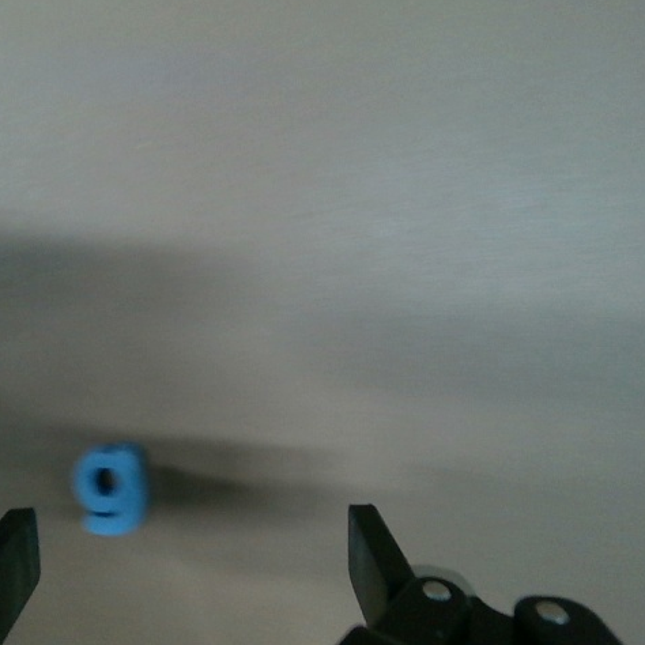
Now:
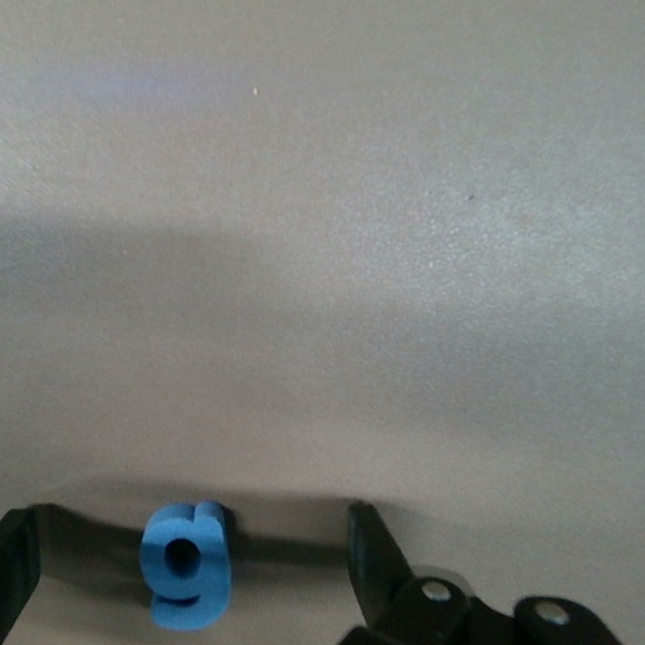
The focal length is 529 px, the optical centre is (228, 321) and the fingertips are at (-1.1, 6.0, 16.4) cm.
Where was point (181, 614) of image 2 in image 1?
[104, 523]
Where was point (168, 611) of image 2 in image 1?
[95, 521]
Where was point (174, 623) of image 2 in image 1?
[99, 530]
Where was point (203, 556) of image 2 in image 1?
[121, 480]
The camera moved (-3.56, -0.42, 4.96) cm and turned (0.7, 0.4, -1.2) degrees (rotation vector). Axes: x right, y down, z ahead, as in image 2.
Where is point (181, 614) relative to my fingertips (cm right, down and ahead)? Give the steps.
Same point in image 1: (104, 523)
Lens distortion: small
Without the rotation = (104, 523) rotated by (-0.7, -0.4, 1.2) degrees = (95, 528)
Disparity in x = 95 - 181 = -86 px
Pixels from centre = 95 - 228 = -133 px
Depth = (focal length * move right - pixels from centre * move ahead) / disparity = (529 * (-3.56) - (-133) * 4.96) / (-86) = (-1883.24 - (-659.68)) / (-86) = -1223.56 / (-86) = 14.2 cm
Right of the camera = (x - centre x) * depth / focal length = (181 - 228) * 14.2 / 529 = -1.3 cm
Down from the camera = (y - centre y) * depth / focal length = (614 - 321) * 14.2 / 529 = 7.9 cm
Offset = (right, down, depth) - fingertips = (-1.3, 7.9, 14.2) - (-1.1, 6.0, 16.4) = (-0.2, 1.9, -2.2) cm
Between the fingers? maybe
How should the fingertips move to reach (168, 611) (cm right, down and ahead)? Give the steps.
Same point in image 1: (95, 521)
Lens distortion: small
Without the rotation = (95, 521) rotated by (-0.7, -0.4, 1.2) degrees = (86, 526)
Disparity in y = 526 - 611 = -85 px
Pixels from centre = 526 - 321 = 205 px
Depth = (focal length * move down - pixels from centre * move ahead) / disparity = (529 * (-0.42) - 205 * 4.96) / (-85) = (-222.18 - 1016.8) / (-85) = -1238.98 / (-85) = 14.6 cm
Right of the camera = (x - centre x) * depth / focal length = (168 - 228) * 14.6 / 529 = -1.7 cm
Down from the camera = (y - centre y) * depth / focal length = (611 - 321) * 14.6 / 529 = 8.0 cm
Offset = (right, down, depth) - fingertips = (-1.7, 8.0, 14.6) - (-1.1, 6.0, 16.4) = (-0.6, 2.0, -1.8) cm
Between the fingers? no
